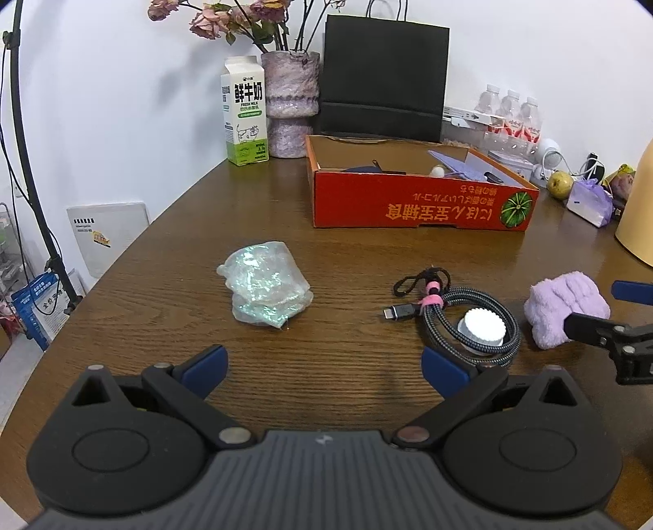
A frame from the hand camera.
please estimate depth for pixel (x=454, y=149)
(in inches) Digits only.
20.9
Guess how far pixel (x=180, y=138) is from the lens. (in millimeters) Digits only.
714
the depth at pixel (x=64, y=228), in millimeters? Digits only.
895
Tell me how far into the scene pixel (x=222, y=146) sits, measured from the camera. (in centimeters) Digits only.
72.7
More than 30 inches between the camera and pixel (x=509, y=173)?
No
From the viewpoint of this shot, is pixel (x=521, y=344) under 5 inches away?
No
